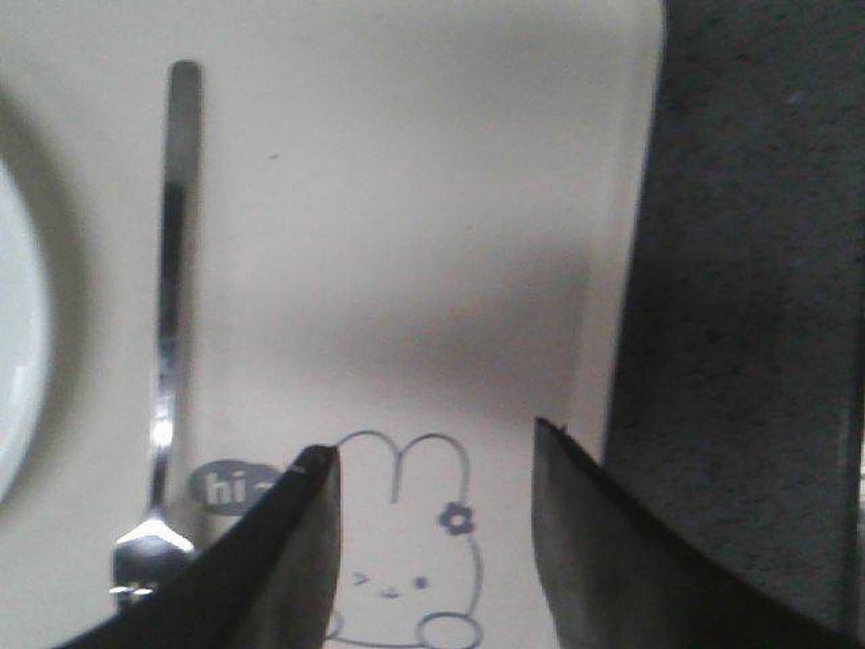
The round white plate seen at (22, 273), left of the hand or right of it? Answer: It's left for the round white plate seen at (22, 273).
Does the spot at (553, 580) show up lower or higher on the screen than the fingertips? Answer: In the photo, the spot at (553, 580) appears lower than the fingertips.
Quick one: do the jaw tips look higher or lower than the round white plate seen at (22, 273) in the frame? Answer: In the frame, the jaw tips appear lower than the round white plate seen at (22, 273).
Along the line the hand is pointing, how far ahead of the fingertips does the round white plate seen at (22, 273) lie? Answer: Looks like 10 centimeters.
